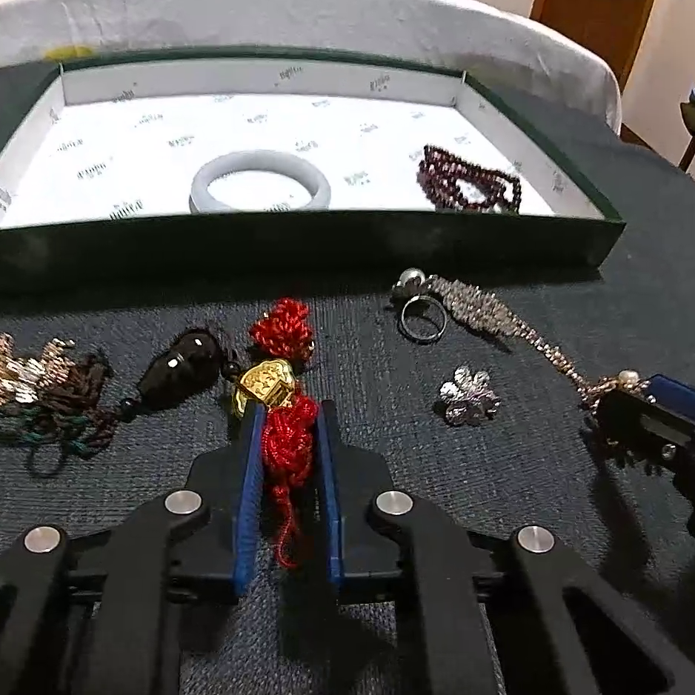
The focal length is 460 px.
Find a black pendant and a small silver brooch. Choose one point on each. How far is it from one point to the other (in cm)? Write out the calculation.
Black pendant: at (184, 370), depth: about 13.9 cm
Small silver brooch: at (469, 403), depth: about 14.4 cm
Difference across the image: about 9.5 cm
Depth difference = 14.4 - 13.9 = 0.5 cm
Distance = sqrt(difference across the image^2 + depth difference^2) = sqrt(9.5^2 + 0.5^2) = 9.5 cm
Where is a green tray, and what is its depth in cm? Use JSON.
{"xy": [276, 262], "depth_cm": 17.6}
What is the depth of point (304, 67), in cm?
31.3
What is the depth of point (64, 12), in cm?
44.6
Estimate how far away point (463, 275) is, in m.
0.199
